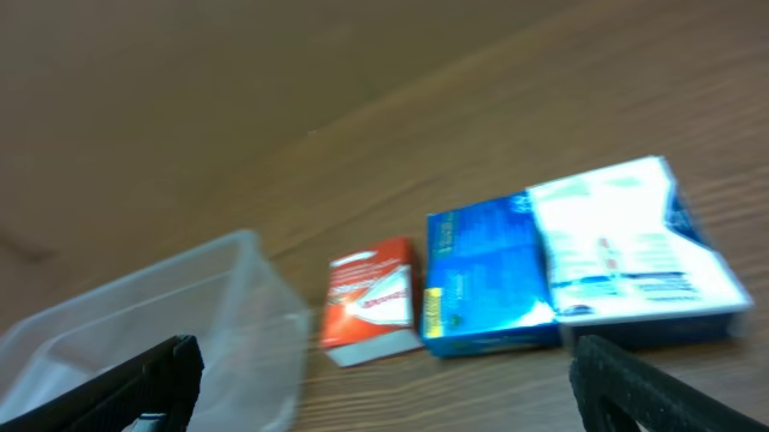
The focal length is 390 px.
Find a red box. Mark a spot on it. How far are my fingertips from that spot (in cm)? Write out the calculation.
Where the fingertips would meet: pixel (380, 357), depth ≈ 9.5 cm
Red box: pixel (369, 331), depth ≈ 25.9 cm
Ahead = object depth - fingertip depth = 25.9 - 9.5 = 16.4 cm
Right of the fingertips ≈ -0.7 cm
Down from the fingertips ≈ 4.3 cm
Straight-line distance = √(ahead² + right² + down²) = √(16.4² + (-0.7)² + 4.3²) = 17.0 cm
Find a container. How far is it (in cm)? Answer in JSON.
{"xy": [212, 294], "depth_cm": 35.9}
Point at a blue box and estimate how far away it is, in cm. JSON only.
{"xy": [489, 313], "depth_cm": 22.7}
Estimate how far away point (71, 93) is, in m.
0.622
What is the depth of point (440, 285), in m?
0.257
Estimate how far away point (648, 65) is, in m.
0.364
